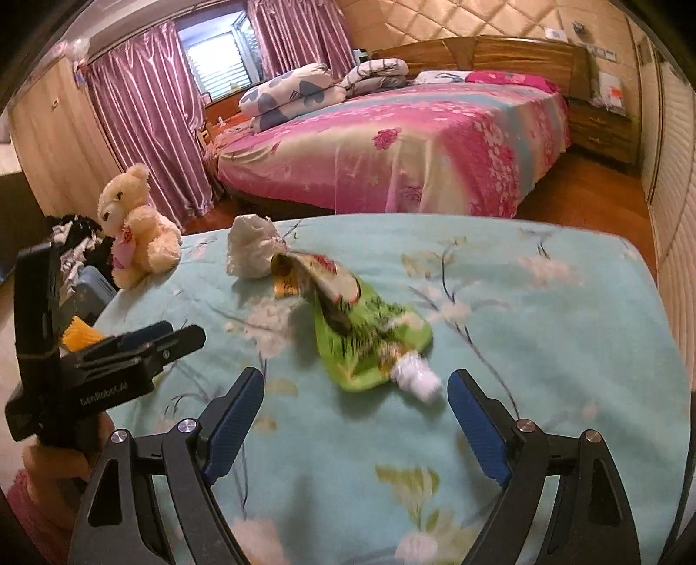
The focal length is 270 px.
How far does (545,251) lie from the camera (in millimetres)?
162

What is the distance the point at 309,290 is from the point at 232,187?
4.808ft

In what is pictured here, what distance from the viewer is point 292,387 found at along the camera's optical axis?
0.520 ft

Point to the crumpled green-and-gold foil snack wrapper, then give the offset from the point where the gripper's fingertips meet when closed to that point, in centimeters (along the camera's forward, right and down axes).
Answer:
(348, 322), offset (2.1, -0.5, -2.3)

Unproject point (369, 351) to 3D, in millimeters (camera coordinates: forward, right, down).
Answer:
(141, 8, 28)

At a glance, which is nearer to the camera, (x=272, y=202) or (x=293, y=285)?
(x=293, y=285)

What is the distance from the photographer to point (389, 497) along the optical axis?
0.100 metres

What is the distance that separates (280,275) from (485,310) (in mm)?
134

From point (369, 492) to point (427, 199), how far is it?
1.574 ft

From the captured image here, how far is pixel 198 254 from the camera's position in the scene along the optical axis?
32.1 centimetres

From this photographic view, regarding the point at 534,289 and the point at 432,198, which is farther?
the point at 432,198

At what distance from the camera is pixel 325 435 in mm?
131

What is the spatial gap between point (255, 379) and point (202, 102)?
2680mm

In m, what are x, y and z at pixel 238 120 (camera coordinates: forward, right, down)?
(1.705, -0.968, -1.483)

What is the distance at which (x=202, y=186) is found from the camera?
1.833 m

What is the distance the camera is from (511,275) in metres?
0.161

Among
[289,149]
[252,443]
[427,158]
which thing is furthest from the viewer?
[289,149]

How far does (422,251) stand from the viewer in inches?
7.93
